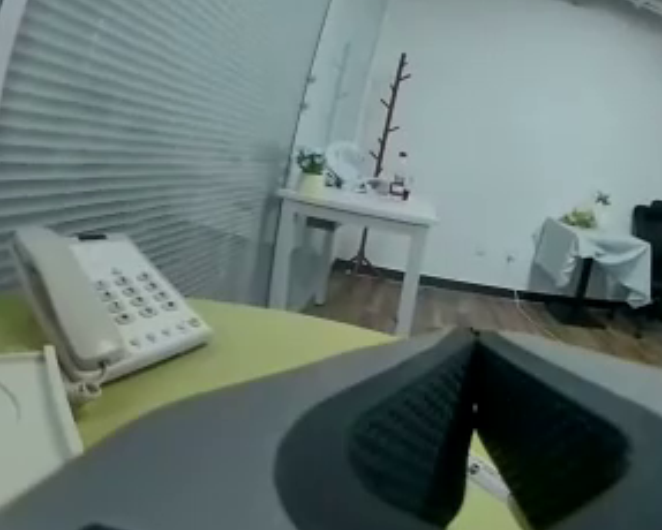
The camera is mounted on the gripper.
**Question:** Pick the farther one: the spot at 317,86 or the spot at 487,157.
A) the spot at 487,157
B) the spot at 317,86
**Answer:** A)

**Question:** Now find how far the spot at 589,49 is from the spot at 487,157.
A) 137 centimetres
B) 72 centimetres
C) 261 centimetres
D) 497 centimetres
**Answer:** A)

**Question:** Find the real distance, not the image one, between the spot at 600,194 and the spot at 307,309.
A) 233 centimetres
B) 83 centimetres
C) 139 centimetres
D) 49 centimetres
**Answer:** A)

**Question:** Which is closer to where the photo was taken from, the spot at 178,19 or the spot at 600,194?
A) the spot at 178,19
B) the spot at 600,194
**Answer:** A)

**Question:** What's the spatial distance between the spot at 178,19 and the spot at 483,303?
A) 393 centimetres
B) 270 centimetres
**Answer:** B)

